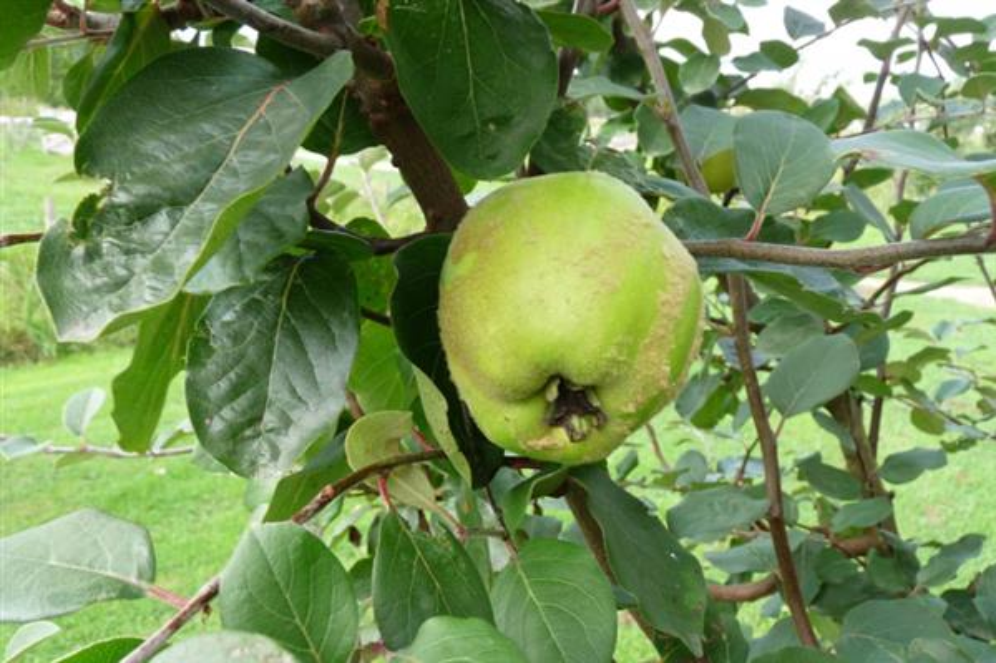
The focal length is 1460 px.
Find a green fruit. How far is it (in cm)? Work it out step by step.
Position in the image: (568, 316)
Opposite edges: (561, 462), (571, 173)
Size in pixels = sqrt((571 - 561)**2 + (462 - 173)**2) = 289 px
Real size ~ 8.6 cm
Depth = focal length * real size / size in pixels = 1460 * 8.6 / 289 = 43.4 cm
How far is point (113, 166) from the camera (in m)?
0.41
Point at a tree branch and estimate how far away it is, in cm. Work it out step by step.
Position in the image: (767, 464)
Opposite edges: (731, 275), (804, 643)
Size in pixels = sqrt((804 - 731)**2 + (643 - 275)**2) = 375 px
Real size ~ 17.4 cm
Depth = focal length * real size / size in pixels = 1460 * 17.4 / 375 = 67.7 cm
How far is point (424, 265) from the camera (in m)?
0.48
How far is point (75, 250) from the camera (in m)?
0.40
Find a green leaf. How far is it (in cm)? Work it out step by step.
Position in the image: (175, 178)
Opposite edges: (52, 314), (337, 55)
Size in pixels = sqrt((337 - 52)**2 + (314 - 55)**2) = 385 px
Real size ~ 10.7 cm
Depth = focal length * real size / size in pixels = 1460 * 10.7 / 385 = 40.6 cm
